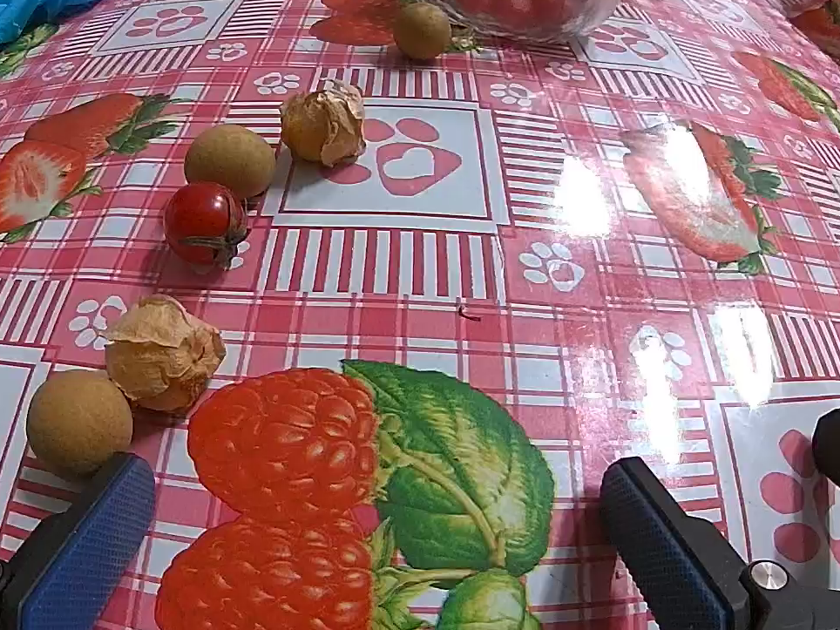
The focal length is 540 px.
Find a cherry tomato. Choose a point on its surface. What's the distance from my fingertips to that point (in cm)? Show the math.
Where the fingertips would meet: at (375, 445), depth ≈ 13.1 cm
Cherry tomato: at (205, 219), depth ≈ 13.6 cm
Forward = object depth − fingertip depth = 13.6 − 13.1 = 0.5 cm
Right of the fingertips ≈ -4.5 cm
Down from the fingertips ≈ -5.8 cm
Total distance = √(forward² + right² + down²) = √(0.5² + (-4.5)² + (-5.8)²) = 7.4 cm
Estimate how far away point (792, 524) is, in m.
0.102
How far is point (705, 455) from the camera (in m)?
0.116
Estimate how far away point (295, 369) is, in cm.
13.1
